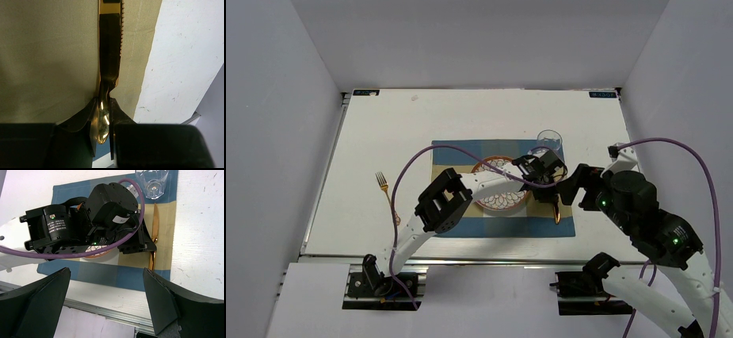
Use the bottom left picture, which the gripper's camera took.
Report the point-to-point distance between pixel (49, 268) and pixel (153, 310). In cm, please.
Around 47.8 centimeters.

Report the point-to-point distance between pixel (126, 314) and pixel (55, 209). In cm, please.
Around 32.4 centimeters.

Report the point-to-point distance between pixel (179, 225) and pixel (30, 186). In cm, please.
Around 67.1 centimeters.

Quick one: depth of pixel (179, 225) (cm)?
Around 37.3 centimeters.

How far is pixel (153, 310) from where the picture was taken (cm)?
Around 11.5 centimeters.

